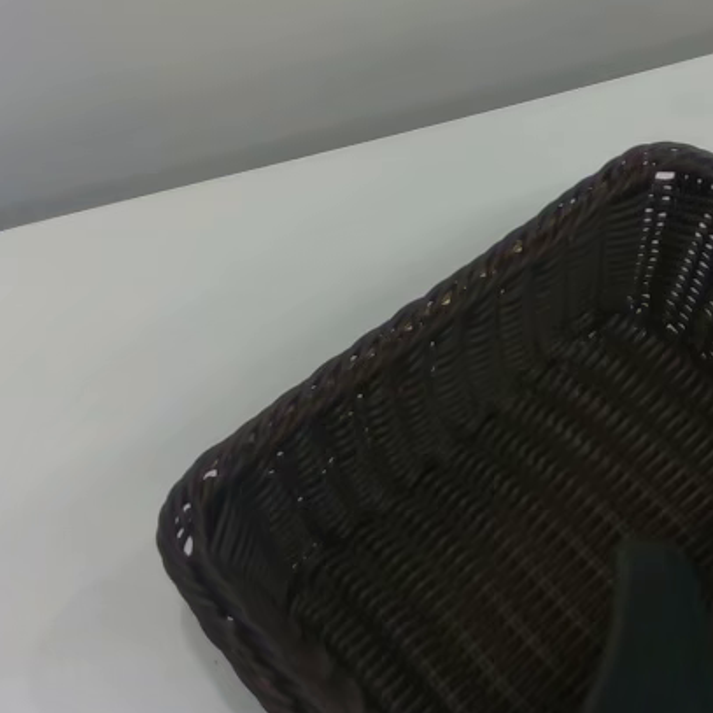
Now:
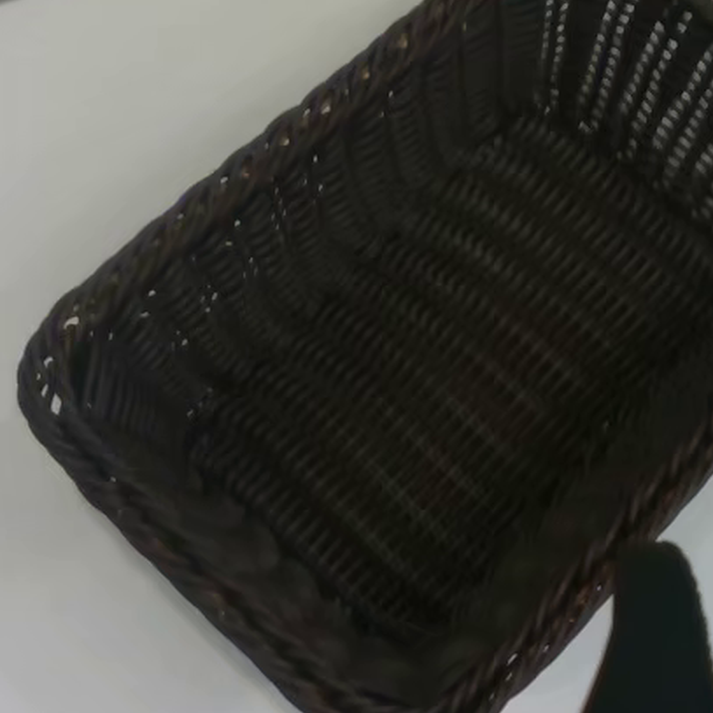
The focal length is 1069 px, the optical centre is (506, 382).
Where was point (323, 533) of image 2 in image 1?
[406, 690]
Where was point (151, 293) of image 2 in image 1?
[280, 453]
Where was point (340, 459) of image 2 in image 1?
[427, 620]
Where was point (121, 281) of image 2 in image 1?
[257, 441]
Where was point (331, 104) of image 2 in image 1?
[452, 297]
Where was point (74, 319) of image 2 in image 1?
[213, 472]
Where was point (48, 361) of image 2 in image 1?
[186, 507]
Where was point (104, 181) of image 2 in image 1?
[239, 350]
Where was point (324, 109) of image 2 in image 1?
[445, 301]
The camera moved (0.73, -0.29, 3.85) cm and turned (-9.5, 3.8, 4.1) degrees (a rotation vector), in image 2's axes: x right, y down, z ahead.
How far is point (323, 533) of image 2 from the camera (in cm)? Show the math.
Match in image 1: (406, 690)
Lens distortion: small
Corrected for the turn = (406, 690) rotated by (9.5, -3.8, -4.1) degrees = (354, 515)
Parallax in x = 354 − 323 = 31 px
Pixels from centre = 354 − 506 = -152 px
Depth = (focal length × move right − pixels from centre × move ahead) ÷ parallax = (1069 × 0.73 − (-152) × 3.85) ÷ 31 = (780.37 − (-585.2)) ÷ 31 = 1365.57 ÷ 31 = 44.1 cm
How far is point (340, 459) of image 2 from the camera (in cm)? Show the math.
Match in image 1: (427, 620)
Lens distortion: small
Corrected for the turn = (427, 620) rotated by (9.5, -3.8, -4.1) degrees = (369, 447)
Parallax in x = 369 − 340 = 29 px
Pixels from centre = 369 − 506 = -137 px
Depth = (focal length × move right − pixels from centre × move ahead) ÷ parallax = (1069 × 0.73 − (-137) × 3.85) ÷ 29 = (780.37 − (-527.45)) ÷ 29 = 1307.82 ÷ 29 = 45.1 cm
